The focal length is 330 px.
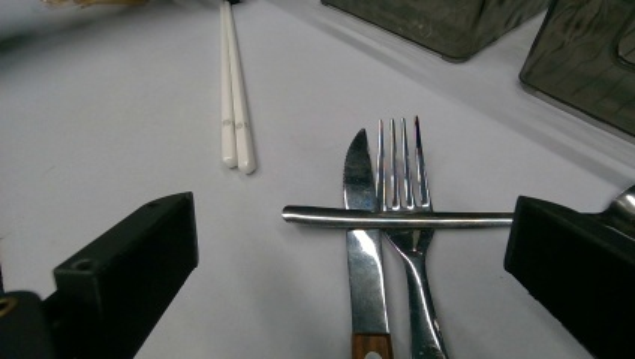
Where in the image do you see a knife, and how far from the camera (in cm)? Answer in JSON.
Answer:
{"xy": [367, 262], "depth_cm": 13.0}

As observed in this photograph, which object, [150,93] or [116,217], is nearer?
[116,217]

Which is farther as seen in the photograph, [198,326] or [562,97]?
[562,97]

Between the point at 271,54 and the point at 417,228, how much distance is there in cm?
17.0

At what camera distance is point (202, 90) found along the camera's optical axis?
0.730 ft

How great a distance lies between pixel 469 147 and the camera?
16.4 cm

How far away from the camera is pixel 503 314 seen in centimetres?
11.5

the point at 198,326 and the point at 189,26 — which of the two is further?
the point at 189,26

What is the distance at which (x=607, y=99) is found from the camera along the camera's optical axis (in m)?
0.156

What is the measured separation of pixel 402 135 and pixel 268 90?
94 millimetres

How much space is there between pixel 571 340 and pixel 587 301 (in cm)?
5.9

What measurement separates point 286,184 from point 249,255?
40 mm

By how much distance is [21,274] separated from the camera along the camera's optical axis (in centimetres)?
14.9

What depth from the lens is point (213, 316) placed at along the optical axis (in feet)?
0.415

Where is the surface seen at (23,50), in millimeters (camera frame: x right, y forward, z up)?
(-268, 296, 118)

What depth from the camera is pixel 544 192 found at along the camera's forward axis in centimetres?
14.4

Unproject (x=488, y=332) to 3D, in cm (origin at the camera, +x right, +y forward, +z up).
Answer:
(6.0, 11.2, -5.3)

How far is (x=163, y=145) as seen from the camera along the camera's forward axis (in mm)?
192
